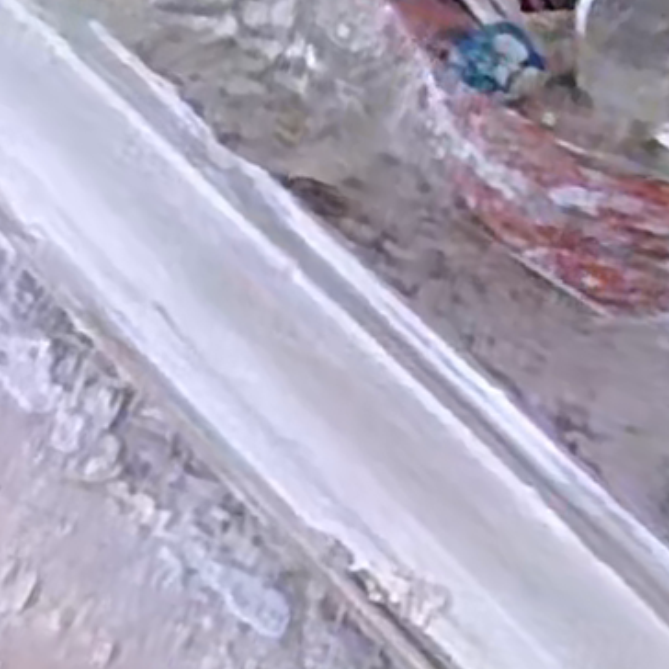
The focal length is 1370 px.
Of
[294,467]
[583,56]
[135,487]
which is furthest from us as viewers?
[135,487]

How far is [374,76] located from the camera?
2.149 feet

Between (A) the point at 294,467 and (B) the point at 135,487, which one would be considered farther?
(B) the point at 135,487

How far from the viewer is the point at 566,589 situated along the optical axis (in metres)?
0.480

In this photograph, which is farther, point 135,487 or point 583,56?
point 135,487

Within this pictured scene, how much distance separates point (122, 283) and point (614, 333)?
212mm

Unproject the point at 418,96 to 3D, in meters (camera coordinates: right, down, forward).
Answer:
(0.040, -0.114, 0.648)

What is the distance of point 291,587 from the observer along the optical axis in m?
0.554

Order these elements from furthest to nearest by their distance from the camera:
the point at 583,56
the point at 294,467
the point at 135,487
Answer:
1. the point at 135,487
2. the point at 294,467
3. the point at 583,56

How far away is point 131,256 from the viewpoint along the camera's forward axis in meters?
0.547

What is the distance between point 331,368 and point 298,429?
1.18 inches

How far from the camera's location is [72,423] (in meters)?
0.585

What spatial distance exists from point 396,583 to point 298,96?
25.3 cm

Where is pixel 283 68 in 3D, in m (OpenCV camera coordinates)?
(-0.024, -0.127, 0.649)

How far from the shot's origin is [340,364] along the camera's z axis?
0.527 metres

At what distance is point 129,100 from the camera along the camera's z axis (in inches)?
23.14

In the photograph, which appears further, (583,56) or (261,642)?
(261,642)

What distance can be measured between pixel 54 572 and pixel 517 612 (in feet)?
0.616

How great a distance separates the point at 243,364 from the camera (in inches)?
20.60

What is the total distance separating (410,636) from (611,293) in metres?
0.188

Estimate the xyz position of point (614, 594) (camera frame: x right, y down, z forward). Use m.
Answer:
(0.097, 0.089, 0.479)

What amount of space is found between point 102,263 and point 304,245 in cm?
8.0

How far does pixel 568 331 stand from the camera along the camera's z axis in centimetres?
59.2
